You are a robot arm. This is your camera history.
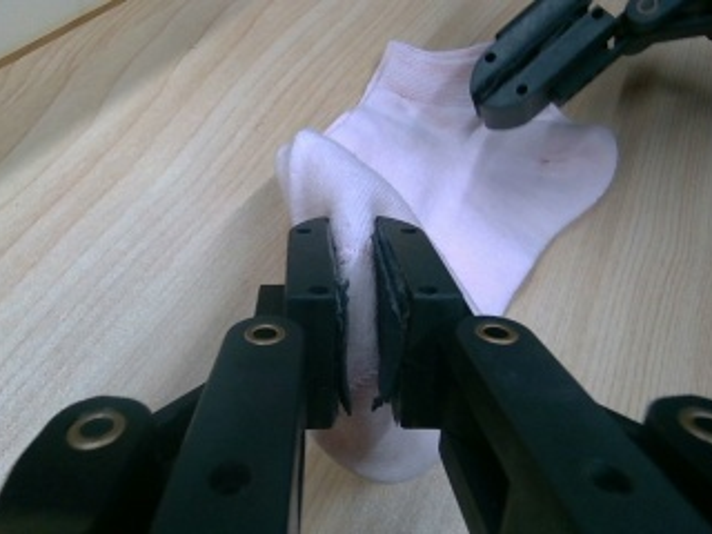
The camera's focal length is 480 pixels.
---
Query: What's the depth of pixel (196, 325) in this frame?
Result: 130 mm.
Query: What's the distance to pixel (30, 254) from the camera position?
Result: 129 mm.
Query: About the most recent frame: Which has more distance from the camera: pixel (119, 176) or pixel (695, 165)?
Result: Pixel (695, 165).
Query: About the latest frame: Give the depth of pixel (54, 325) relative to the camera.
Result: 121 mm.
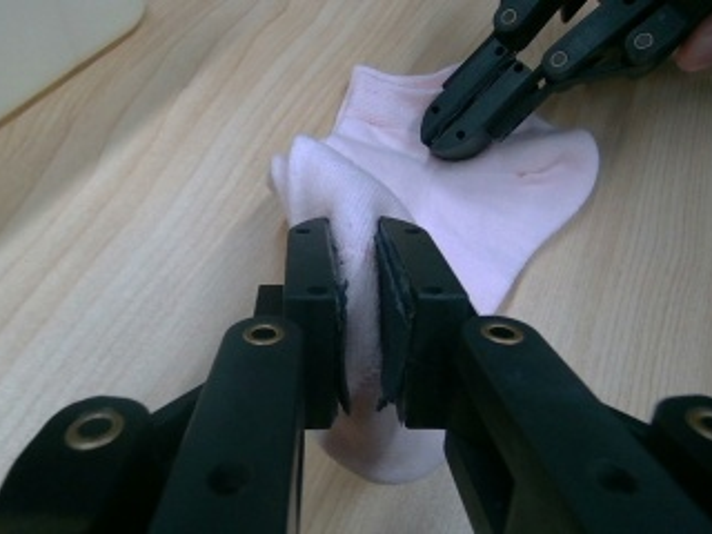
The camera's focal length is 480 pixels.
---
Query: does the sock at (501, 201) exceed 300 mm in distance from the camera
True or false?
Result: False.
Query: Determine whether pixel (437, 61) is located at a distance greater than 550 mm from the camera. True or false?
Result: False.
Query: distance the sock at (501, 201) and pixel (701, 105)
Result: 134 mm.
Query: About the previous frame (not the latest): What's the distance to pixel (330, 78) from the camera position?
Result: 198 mm.
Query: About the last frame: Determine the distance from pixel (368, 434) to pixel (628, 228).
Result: 145 mm.
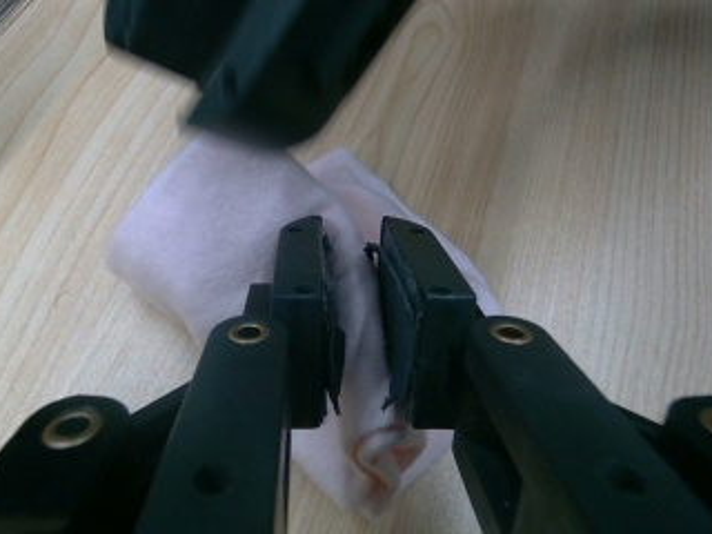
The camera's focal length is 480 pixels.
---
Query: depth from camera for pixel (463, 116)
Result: 156 mm.
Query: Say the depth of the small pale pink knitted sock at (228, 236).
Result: 92 mm.
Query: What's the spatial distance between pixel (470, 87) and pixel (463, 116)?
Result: 13 mm.
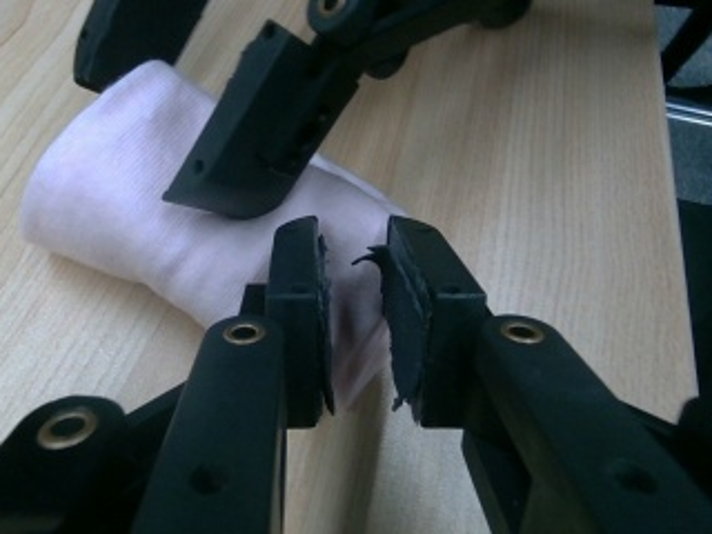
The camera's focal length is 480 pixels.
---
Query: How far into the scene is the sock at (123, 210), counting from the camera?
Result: 102 mm.
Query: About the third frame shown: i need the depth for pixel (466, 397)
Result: 69 mm.
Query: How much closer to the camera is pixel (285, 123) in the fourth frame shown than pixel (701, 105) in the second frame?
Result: 147 mm.
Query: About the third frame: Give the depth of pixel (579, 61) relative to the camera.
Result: 166 mm.
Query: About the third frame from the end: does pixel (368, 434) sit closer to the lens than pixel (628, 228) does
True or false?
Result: True.
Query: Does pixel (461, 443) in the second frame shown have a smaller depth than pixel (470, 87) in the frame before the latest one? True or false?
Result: True.
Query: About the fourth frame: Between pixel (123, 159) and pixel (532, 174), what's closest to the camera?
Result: Pixel (123, 159).
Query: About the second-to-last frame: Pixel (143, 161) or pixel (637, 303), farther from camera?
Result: Pixel (143, 161).
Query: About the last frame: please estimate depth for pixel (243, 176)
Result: 90 mm.
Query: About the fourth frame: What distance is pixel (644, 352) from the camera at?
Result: 124 mm.
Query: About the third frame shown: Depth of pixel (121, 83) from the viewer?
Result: 164 mm.
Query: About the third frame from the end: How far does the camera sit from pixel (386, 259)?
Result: 88 mm.
